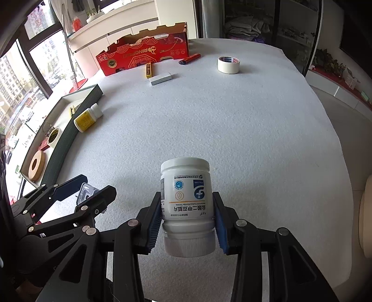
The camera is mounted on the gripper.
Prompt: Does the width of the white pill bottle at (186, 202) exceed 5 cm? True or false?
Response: false

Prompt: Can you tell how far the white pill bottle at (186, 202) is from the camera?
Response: approximately 0.091 m

